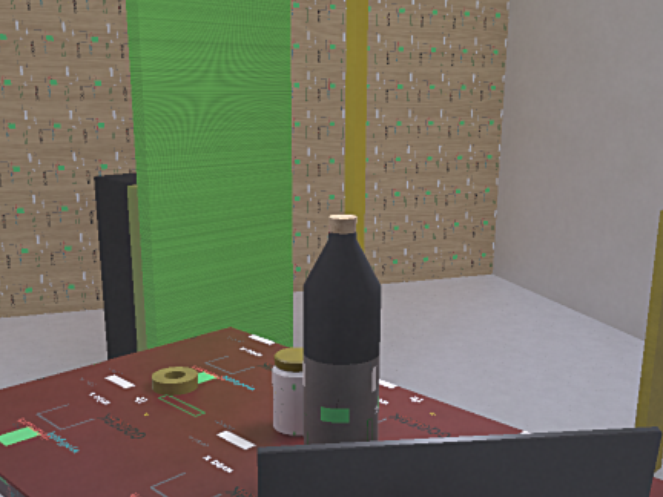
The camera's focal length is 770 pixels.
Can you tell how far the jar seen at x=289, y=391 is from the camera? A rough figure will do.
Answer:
0.99 metres
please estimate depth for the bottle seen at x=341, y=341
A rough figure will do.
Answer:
0.83 metres
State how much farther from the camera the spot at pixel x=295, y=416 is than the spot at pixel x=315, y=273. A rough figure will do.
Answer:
0.15 metres
